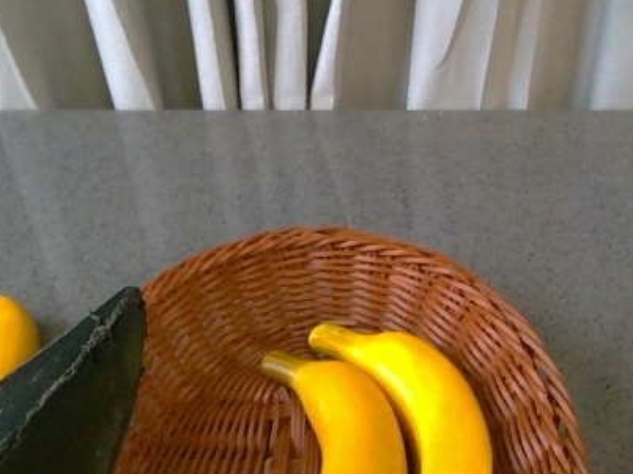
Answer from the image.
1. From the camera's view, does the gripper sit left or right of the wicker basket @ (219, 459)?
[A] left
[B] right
[B] right
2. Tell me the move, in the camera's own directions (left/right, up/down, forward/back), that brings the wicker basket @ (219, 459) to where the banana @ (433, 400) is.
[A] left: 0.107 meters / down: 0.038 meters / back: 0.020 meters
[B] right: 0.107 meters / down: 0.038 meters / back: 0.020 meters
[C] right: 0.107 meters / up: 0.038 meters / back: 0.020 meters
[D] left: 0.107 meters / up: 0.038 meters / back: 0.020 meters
[C] right: 0.107 meters / up: 0.038 meters / back: 0.020 meters
